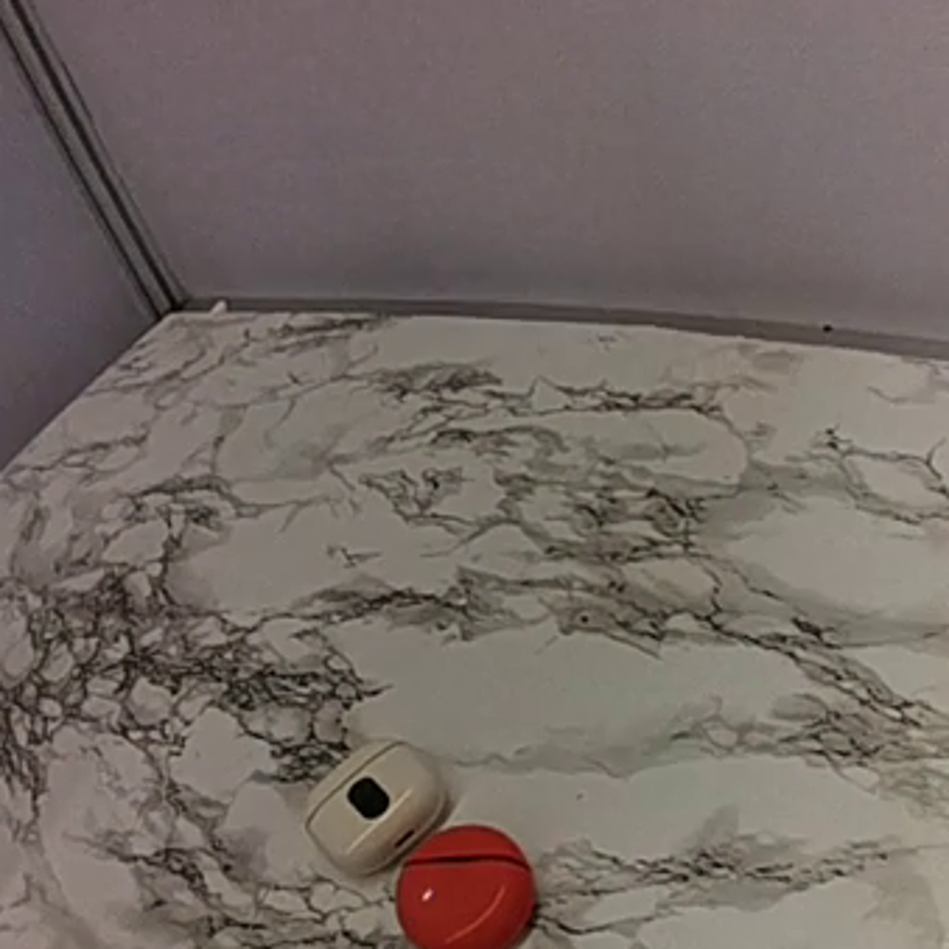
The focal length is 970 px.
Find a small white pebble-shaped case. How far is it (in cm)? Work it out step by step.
Position in the image: (376, 804)
Edges: (323, 849), (431, 760)
Span in the image = √((431 - 323)² + (849 - 760)²) = 140 px
Physical span ≈ 5.3 cm
Depth = focal length × physical span / span in the image = 970 × 5.3 / 140 = 36.7 cm
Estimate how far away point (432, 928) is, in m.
0.307
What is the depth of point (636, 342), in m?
0.549
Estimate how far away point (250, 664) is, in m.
0.450
